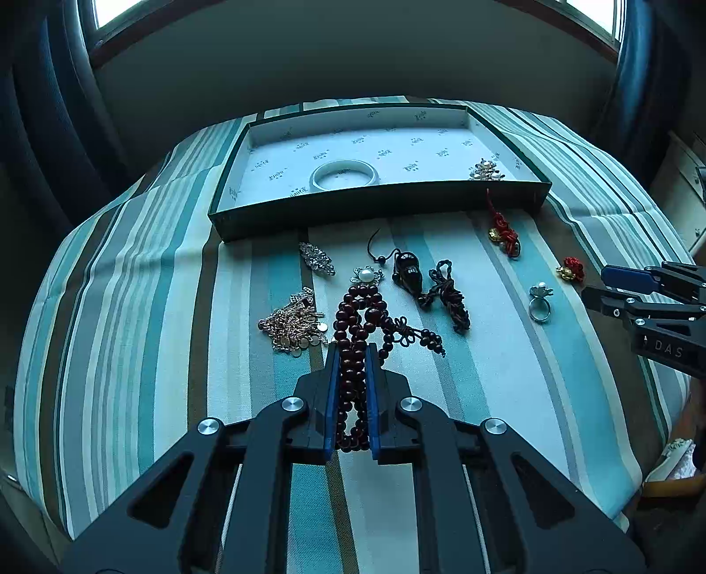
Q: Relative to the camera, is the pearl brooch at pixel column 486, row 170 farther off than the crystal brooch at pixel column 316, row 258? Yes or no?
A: Yes.
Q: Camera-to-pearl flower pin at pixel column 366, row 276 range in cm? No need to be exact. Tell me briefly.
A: Around 19 centimeters.
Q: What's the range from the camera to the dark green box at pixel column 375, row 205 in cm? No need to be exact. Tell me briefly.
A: About 22 centimeters from the camera.
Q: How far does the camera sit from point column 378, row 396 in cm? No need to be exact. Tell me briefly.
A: Around 8 centimeters.
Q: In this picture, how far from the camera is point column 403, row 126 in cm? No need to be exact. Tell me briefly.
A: 34 centimeters.
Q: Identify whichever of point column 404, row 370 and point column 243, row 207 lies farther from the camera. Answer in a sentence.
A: That's point column 243, row 207.
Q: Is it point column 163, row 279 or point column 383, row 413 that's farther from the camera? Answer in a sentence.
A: Point column 163, row 279, it's more distant.
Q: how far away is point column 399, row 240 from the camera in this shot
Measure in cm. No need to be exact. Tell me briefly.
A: Estimated at 22 centimeters.
